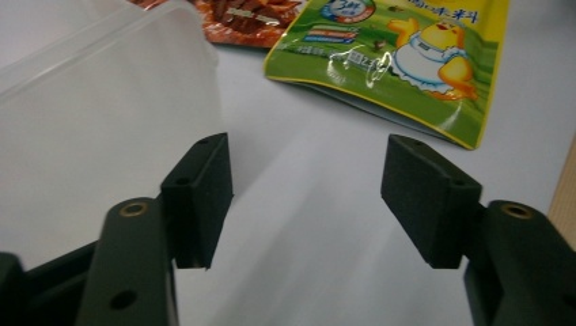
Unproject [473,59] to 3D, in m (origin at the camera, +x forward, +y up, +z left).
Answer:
(0.201, 0.072, -0.128)

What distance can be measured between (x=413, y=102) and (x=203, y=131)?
0.420ft

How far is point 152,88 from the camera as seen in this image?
0.391 feet

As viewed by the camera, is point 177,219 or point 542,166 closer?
point 177,219

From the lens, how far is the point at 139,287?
53 millimetres

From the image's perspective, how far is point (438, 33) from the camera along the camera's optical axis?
20.4 centimetres

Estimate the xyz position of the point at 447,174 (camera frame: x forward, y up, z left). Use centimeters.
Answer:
(7.8, -0.3, -4.2)

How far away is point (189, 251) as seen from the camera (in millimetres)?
80

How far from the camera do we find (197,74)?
137 mm

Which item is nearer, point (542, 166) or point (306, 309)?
point (306, 309)

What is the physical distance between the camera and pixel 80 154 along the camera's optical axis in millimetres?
108

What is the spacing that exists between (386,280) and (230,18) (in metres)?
0.22

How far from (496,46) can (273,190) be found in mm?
197

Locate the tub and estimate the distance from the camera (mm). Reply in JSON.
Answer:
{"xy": [102, 116], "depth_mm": 107}

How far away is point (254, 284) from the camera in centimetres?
13.9

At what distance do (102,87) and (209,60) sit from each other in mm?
52

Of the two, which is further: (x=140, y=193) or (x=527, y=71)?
(x=527, y=71)

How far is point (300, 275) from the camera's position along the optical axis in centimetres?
14.2
